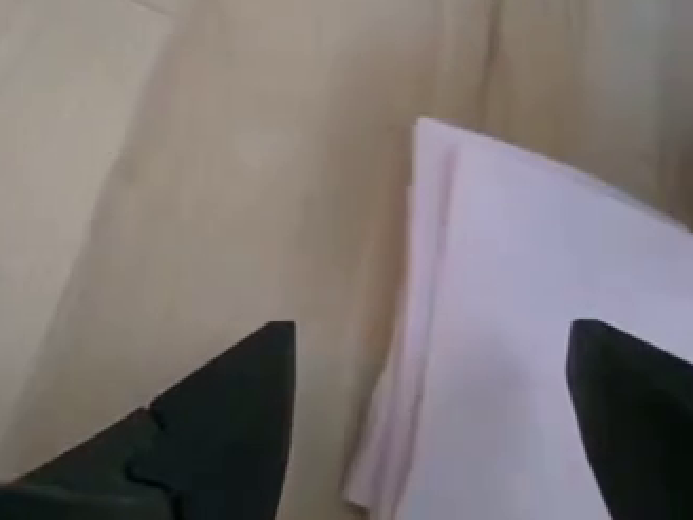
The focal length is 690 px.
I need to know: is point x=569, y=45 over 0.3 metres from the camera?
No.
Could you estimate how far point x=189, y=453 is from the camera?
Roughly 0.066 metres.
Hey, which is nearer the camera, point x=548, y=231 or point x=641, y=483?
Point x=641, y=483.
Estimate the distance between the camera and point x=267, y=339.
Roughly 0.098 metres.
Estimate the distance between the camera and point x=9, y=197.
Roughly 0.108 metres.
In this picture, how far from the camera is point x=51, y=324?
Roughly 0.106 metres.
What's the distance between point x=548, y=231 and point x=267, y=339?
Roughly 0.074 metres.
